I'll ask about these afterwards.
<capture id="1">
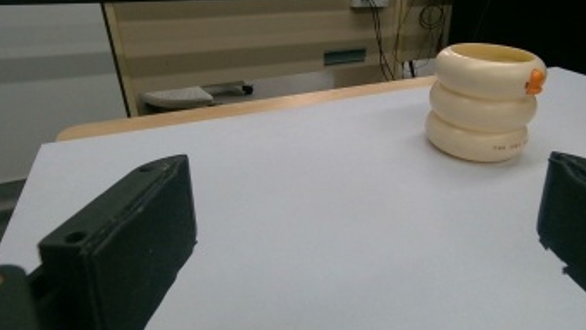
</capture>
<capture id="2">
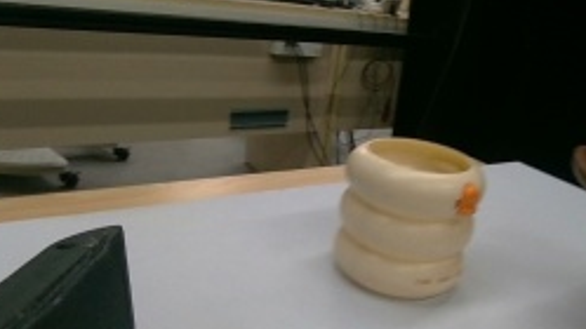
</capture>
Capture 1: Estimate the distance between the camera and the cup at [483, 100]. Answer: 33.7 cm
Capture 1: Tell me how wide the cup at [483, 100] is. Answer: 9.7 cm
